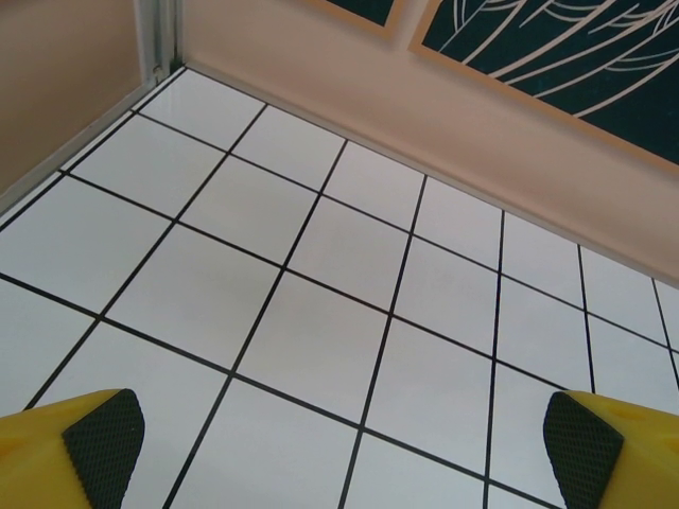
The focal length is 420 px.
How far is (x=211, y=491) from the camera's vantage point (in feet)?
0.822

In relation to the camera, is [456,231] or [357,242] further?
[456,231]

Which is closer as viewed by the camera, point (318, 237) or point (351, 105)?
point (318, 237)

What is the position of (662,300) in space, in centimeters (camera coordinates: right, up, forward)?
(37.5, -5.0, 47.9)

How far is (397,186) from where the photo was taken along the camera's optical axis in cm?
46.1

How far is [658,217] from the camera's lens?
0.478m

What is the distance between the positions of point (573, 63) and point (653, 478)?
1.417ft

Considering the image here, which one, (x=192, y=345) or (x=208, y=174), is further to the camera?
(x=208, y=174)

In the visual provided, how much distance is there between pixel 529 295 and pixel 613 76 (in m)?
0.221

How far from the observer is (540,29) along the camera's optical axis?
381mm

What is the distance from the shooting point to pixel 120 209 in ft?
1.130

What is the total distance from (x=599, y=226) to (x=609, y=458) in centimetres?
51.4

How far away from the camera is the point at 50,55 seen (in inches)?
13.72

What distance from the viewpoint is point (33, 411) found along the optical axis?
0.259ft

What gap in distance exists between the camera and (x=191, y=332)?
0.303 metres

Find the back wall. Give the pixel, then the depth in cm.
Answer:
(446, 117), 46.8 cm

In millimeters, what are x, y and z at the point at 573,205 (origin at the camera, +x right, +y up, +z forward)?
(282, 62, 497)

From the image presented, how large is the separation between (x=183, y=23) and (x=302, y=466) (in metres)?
0.474
